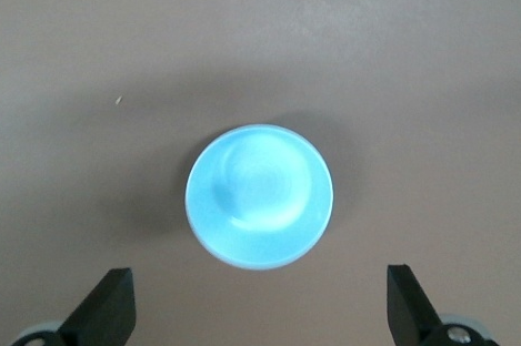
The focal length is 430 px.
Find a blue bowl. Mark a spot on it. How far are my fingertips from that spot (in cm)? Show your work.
Where the fingertips would meet: at (261, 274), depth ≈ 16.4 cm
Blue bowl: at (260, 189), depth ≈ 39.0 cm
Ahead = object depth - fingertip depth = 39.0 - 16.4 = 22.6 cm
Right of the fingertips ≈ -1.5 cm
Down from the fingertips ≈ 0.5 cm
Distance = √(ahead² + right² + down²) = √(22.6² + (-1.5)² + 0.5²) = 22.7 cm
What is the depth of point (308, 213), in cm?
38.1
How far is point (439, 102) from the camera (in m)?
0.397
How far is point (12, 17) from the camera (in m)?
0.367
